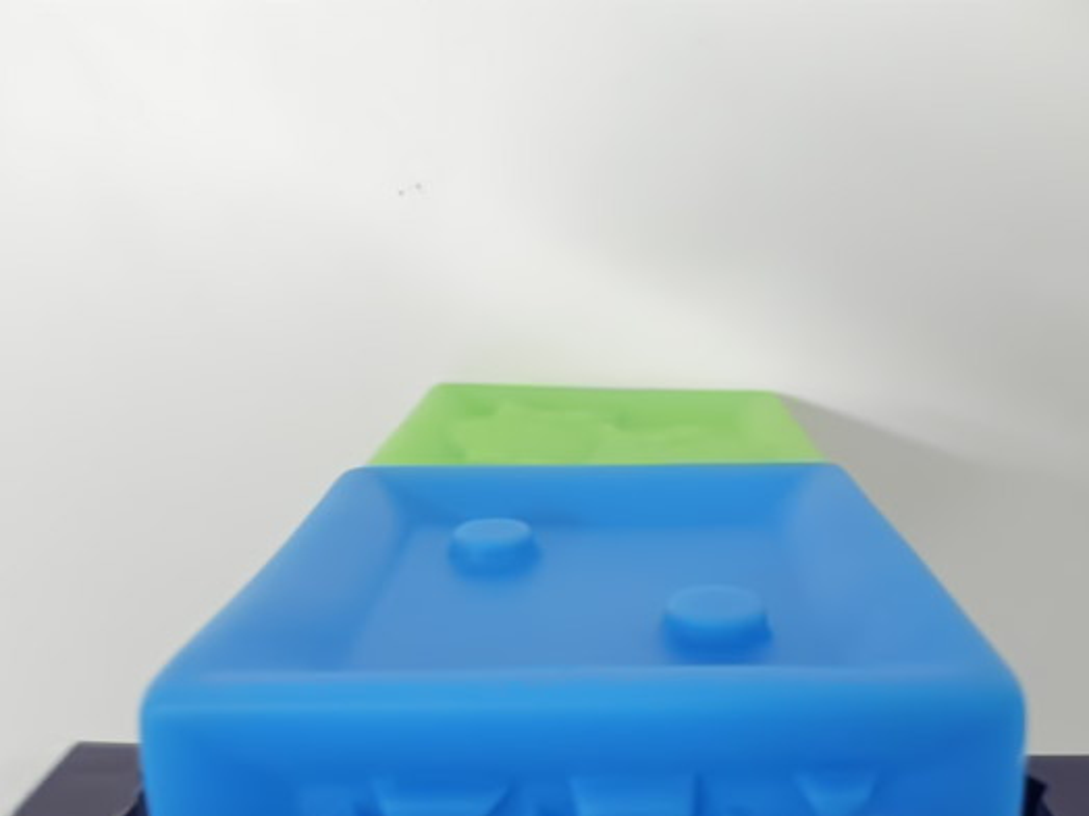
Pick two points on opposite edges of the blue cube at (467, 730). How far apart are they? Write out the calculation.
Actual size ≈ 5.5 cm
Opposite edges: (144, 730), (1021, 730)
Apparent size = 1021 − 144 = 877 px
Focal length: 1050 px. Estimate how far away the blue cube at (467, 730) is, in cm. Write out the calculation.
Depth = focal length × actual size ÷ apparent size = 1050 × 5.5 ÷ 877 = 6.6 cm
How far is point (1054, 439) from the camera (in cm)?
16.2
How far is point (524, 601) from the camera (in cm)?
8.3
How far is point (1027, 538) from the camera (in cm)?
16.7
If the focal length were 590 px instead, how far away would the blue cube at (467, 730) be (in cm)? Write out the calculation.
Depth = focal length × actual size ÷ apparent size = 590 × 5.5 ÷ 877 = 3.7 cm
